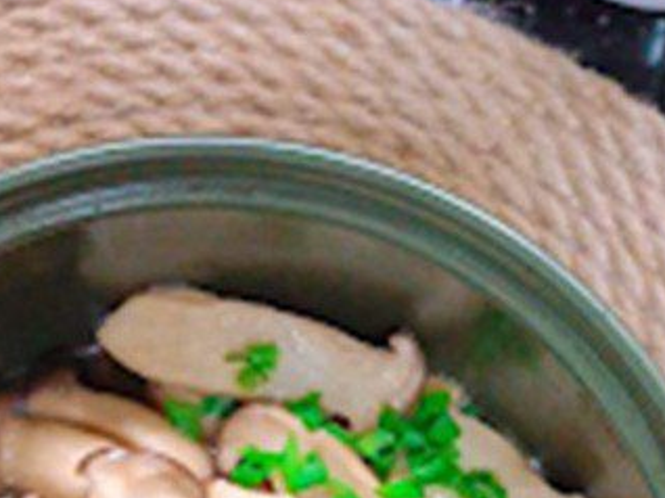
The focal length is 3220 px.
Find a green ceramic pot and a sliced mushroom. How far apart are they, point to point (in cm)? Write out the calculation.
Green ceramic pot: at (32, 287), depth ≈ 63.1 cm
Sliced mushroom: at (239, 325), depth ≈ 63.3 cm
Difference across the image ≈ 4.1 cm
Depth difference = 63.3 - 63.1 = 0.2 cm
Total distance = √(difference across the image² + depth difference²) = √(4.1² + 0.2²) = 4.1 cm
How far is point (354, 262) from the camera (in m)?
0.627
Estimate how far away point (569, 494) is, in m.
0.640
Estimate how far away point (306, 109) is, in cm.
69.0
